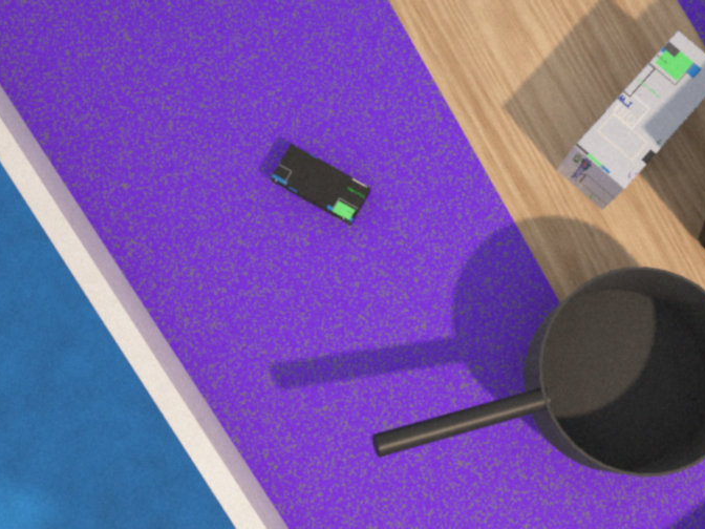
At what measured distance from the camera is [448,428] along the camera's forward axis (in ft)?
3.50

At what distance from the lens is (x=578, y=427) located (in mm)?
1196

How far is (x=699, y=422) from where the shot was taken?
1187mm

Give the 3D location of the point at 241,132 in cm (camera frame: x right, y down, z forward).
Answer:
(-11.9, -14.2, 125.0)

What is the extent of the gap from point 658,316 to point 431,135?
0.31m

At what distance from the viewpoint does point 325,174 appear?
122.2 centimetres

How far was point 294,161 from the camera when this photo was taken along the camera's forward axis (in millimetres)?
1224

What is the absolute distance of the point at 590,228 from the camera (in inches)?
48.65

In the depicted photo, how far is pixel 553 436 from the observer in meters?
1.14

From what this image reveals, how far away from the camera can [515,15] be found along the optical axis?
127.5 centimetres

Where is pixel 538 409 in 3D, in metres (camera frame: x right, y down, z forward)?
(0.176, 0.137, 1.092)

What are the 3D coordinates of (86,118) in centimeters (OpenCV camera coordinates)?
(-28.5, -15.7, 125.1)

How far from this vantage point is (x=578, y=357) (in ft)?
3.96

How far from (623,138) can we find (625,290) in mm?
169

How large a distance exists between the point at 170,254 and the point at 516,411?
1.321 ft
